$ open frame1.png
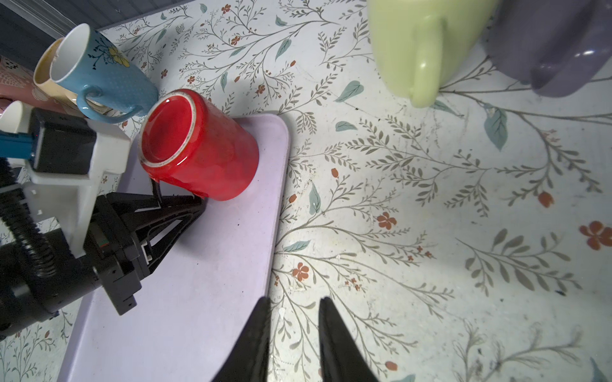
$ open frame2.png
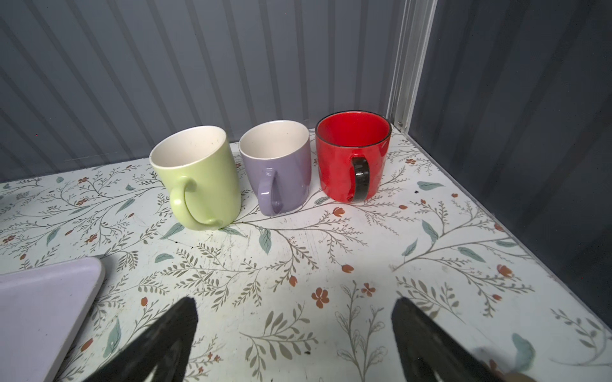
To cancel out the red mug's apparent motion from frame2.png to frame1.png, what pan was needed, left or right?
Left
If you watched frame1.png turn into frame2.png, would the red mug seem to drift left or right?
Right
